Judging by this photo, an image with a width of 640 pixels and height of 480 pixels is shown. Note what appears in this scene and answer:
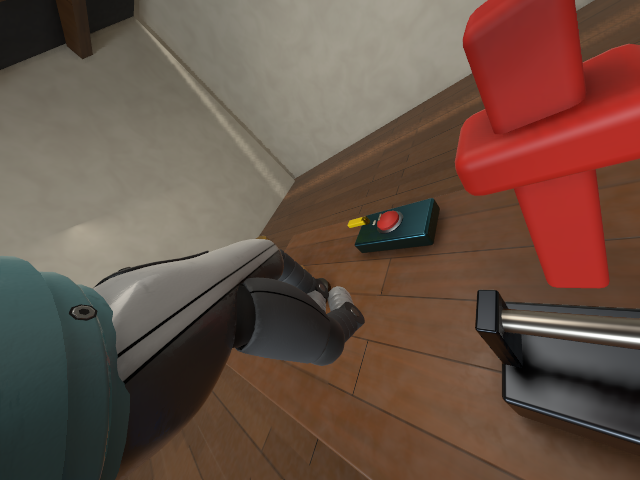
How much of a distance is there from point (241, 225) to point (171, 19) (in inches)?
144.06

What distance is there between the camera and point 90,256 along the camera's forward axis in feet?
10.35

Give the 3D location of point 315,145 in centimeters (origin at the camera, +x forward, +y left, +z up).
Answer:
(477.2, 9.5, 200.0)

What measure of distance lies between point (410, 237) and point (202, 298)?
703 millimetres

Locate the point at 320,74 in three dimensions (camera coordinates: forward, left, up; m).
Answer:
(3.612, -0.008, 2.651)

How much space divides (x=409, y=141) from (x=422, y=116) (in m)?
0.53

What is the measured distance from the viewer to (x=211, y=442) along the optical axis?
1948 millimetres

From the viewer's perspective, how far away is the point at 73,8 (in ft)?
9.02

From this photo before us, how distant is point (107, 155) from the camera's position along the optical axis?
3417 millimetres

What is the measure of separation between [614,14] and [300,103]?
366.0cm

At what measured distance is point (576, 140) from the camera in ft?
0.34

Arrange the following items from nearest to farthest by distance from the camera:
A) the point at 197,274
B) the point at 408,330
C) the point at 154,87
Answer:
the point at 197,274 → the point at 408,330 → the point at 154,87

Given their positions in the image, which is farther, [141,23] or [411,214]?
[141,23]

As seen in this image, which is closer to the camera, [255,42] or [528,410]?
[528,410]

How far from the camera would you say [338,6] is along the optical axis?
288.0 cm

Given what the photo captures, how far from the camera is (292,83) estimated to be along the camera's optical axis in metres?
3.90

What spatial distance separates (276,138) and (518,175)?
5500mm

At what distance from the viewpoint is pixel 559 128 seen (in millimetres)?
105

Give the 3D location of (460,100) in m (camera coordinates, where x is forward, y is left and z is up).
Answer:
(2.667, -1.662, 1.650)

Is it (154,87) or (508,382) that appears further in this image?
(154,87)

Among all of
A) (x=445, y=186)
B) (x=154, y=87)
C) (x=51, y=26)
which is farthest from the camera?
(x=154, y=87)

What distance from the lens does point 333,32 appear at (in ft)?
10.22

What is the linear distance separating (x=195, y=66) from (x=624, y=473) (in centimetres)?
616.4
